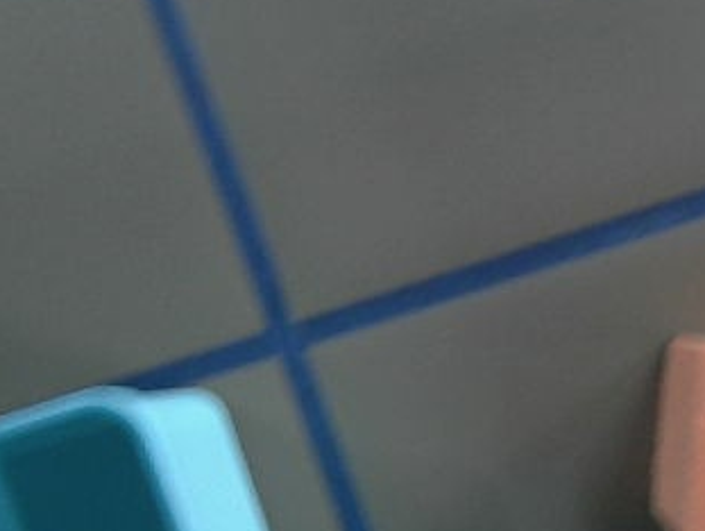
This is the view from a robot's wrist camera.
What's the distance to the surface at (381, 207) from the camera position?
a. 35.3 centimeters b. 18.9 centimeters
a.
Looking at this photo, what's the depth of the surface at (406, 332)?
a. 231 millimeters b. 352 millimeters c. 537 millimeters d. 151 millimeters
b.
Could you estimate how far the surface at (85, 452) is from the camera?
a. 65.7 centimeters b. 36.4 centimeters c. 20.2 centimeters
b.
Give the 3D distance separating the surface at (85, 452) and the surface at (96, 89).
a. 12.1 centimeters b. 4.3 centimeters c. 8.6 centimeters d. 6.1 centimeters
a.
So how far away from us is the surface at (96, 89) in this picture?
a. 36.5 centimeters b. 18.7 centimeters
a.
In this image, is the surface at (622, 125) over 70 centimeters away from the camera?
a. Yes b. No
b.
